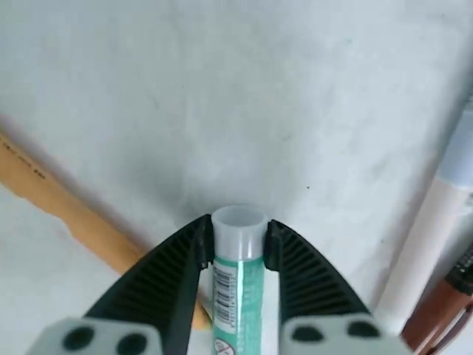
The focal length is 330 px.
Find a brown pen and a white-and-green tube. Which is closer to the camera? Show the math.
Brown pen: pixel (443, 311), depth ≈ 15.3 cm
White-and-green tube: pixel (236, 281), depth ≈ 12.7 cm
Comparison: 12.7 < 15.3
Closer to the camera: white-and-green tube
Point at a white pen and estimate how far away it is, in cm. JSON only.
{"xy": [436, 245], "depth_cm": 14.3}
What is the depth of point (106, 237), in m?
0.138
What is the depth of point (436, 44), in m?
0.121
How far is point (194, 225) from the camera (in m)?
0.124
